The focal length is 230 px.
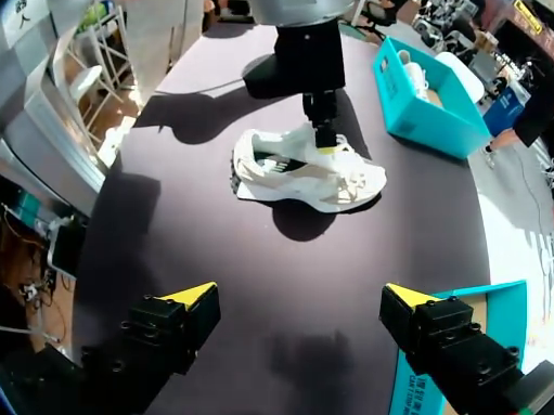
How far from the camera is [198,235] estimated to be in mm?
380

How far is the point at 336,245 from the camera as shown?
39.7cm

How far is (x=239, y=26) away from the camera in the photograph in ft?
2.29

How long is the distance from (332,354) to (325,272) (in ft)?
0.49

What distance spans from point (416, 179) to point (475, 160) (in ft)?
6.95

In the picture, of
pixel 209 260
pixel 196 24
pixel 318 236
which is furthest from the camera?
pixel 196 24

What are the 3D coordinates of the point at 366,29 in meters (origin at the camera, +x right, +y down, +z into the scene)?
(1.141, -2.424, 2.221)

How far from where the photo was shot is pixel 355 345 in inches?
12.91

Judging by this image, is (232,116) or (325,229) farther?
(232,116)

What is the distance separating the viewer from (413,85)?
499 mm

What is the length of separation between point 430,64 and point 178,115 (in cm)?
85.6

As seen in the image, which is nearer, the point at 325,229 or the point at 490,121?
the point at 325,229

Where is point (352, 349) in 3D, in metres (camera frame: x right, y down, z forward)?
(0.124, 0.248, 0.324)

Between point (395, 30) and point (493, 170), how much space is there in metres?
3.01

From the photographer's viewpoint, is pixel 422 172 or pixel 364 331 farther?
pixel 422 172

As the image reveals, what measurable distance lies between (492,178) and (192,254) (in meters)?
2.77

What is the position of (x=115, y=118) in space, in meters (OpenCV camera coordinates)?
(-1.297, -0.680, 1.371)

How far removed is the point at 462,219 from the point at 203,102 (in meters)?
0.73

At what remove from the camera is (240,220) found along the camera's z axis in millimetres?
399

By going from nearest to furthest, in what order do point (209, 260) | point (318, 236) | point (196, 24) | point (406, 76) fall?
point (209, 260) → point (318, 236) → point (406, 76) → point (196, 24)

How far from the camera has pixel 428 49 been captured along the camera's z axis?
8.931 ft

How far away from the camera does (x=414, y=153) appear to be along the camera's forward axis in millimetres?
511

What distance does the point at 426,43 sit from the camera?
9.139ft
